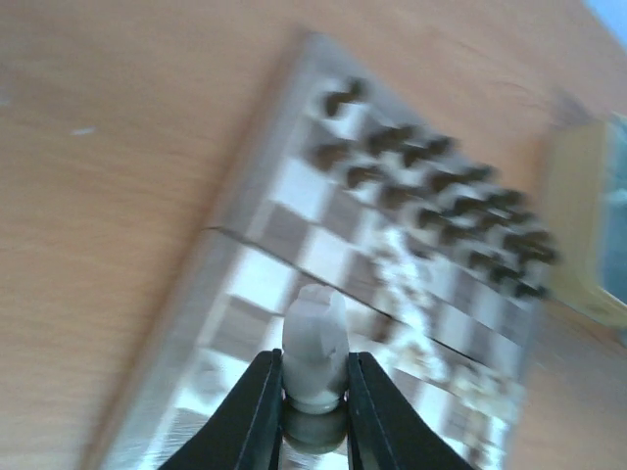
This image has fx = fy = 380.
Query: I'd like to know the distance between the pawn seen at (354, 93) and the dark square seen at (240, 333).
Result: approx 146 millimeters
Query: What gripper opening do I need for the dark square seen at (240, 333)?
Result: Close to 24 millimeters.
